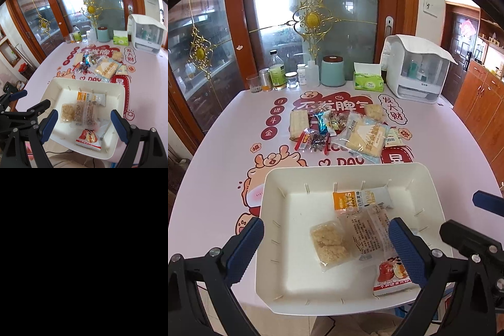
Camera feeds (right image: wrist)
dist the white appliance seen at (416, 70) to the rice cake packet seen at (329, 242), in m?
About 0.688 m.
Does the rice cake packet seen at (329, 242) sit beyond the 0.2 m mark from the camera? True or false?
True
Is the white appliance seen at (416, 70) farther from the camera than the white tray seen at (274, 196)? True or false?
True
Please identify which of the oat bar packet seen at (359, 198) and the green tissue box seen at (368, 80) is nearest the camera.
That's the oat bar packet.
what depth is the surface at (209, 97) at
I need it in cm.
The camera is 71.2 cm from the surface at (209, 97).
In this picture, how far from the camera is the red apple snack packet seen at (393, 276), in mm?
I'd say 208 mm.
